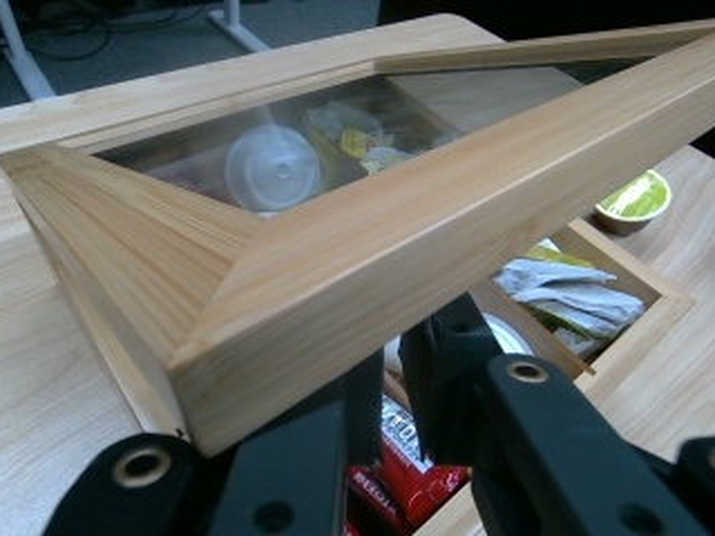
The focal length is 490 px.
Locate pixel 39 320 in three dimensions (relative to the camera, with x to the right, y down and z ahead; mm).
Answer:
(-168, 28, 249)

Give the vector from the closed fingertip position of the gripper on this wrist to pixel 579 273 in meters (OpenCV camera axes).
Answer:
(0.096, -0.005, 0.111)

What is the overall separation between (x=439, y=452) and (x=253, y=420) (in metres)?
0.04

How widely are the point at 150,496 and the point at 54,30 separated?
210.7 cm

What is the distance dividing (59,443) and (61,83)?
161.4 centimetres

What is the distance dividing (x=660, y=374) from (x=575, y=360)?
0.452 feet

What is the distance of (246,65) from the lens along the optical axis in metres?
0.45

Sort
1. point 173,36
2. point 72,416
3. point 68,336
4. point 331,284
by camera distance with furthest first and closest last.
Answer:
point 173,36 → point 68,336 → point 72,416 → point 331,284

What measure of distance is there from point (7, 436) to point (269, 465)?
0.22 m

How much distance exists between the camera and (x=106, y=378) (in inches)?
9.25

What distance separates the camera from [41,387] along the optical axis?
22.6 cm

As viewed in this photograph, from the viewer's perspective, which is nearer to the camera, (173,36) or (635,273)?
(635,273)

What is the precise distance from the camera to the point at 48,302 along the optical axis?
0.26 m

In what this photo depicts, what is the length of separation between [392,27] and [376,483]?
528 mm

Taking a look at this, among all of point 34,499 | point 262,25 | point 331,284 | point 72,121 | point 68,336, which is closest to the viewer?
point 331,284

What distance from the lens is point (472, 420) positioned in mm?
79

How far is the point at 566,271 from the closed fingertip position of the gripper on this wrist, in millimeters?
144

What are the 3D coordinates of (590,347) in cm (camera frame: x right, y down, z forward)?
(10.7, 3.7, 22.6)

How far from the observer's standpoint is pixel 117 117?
369 millimetres

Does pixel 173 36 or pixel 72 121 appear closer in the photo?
pixel 72 121

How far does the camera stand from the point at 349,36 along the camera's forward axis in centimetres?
52.4

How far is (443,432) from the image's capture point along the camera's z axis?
3.17 inches

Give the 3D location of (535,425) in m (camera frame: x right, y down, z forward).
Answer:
(0.022, 0.020, 0.062)

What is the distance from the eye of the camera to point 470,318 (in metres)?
0.08

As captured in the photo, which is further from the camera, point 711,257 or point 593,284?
point 711,257

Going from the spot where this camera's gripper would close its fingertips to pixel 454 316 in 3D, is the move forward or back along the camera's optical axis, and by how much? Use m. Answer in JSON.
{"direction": "back", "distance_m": 0.031}

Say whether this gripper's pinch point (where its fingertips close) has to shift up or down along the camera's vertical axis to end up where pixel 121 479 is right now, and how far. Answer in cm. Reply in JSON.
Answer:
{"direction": "down", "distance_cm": 1.7}
